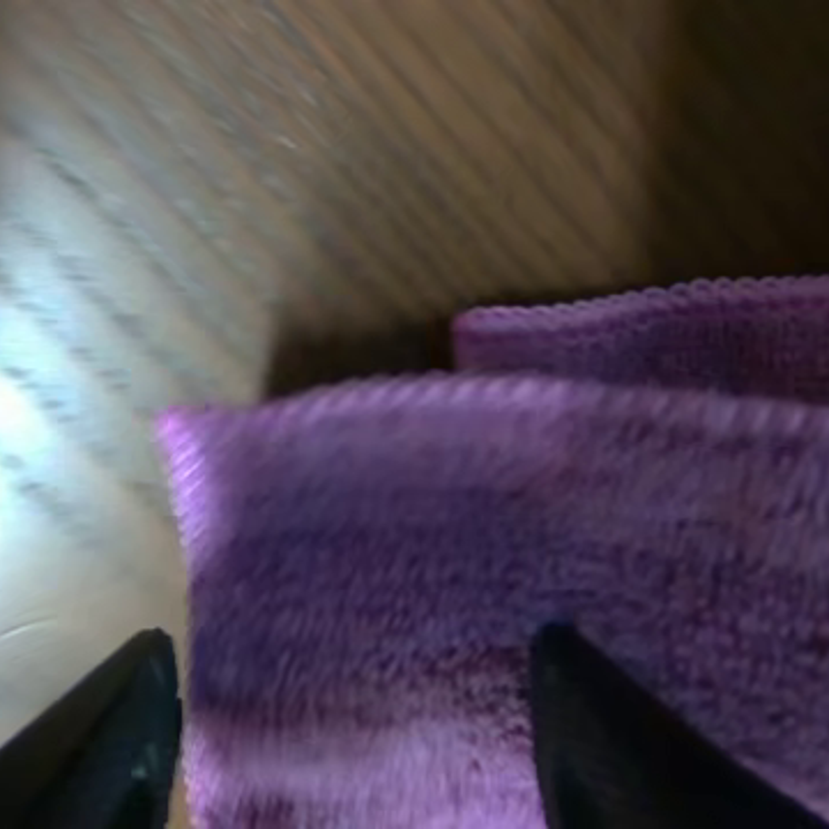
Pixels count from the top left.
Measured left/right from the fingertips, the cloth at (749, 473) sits 5.0 cm to the right.
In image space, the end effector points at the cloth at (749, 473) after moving up.
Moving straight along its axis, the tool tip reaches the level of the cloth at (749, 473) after 0.9 cm.
